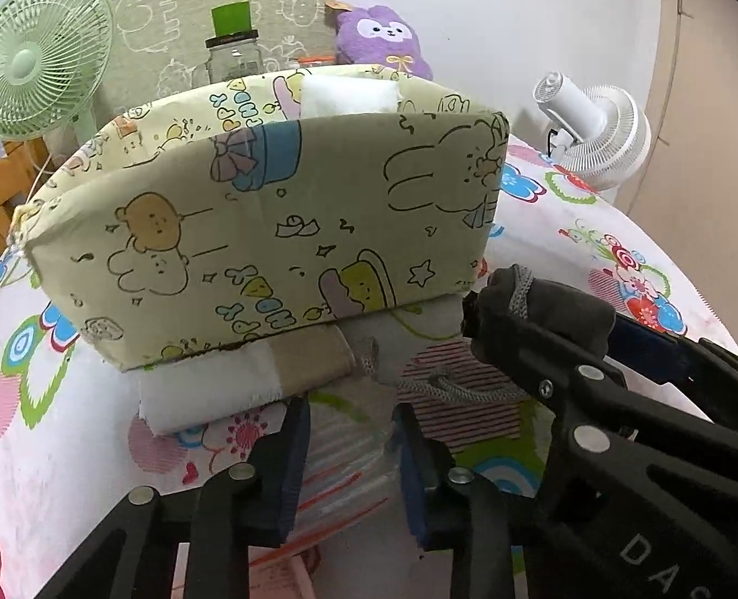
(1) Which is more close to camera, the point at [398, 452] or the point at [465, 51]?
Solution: The point at [398, 452]
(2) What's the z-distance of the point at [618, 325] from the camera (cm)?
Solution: 11.1 cm
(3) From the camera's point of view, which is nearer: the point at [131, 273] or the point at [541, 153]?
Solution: The point at [131, 273]
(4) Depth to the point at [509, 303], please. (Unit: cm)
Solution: 10.7 cm
